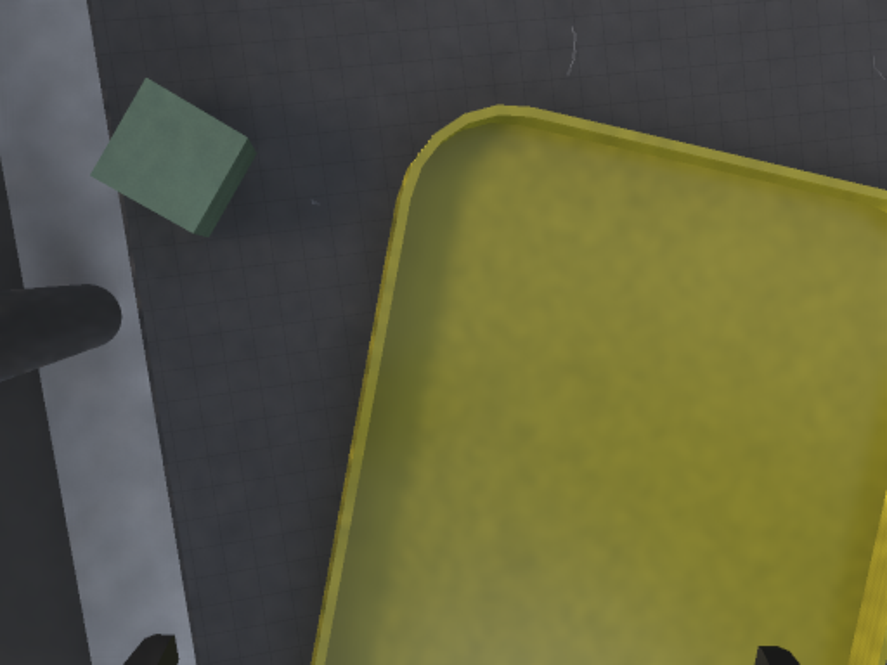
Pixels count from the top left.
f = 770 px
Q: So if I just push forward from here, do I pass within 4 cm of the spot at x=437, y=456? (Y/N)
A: N
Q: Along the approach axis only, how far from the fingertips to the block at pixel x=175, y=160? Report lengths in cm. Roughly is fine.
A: 13
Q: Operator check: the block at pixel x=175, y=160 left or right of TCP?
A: left
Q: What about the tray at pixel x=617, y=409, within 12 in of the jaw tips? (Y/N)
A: Y
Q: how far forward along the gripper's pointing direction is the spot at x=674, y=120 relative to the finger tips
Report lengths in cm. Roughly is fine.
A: 20
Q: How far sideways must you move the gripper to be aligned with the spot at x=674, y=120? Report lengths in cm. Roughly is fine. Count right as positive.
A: +8
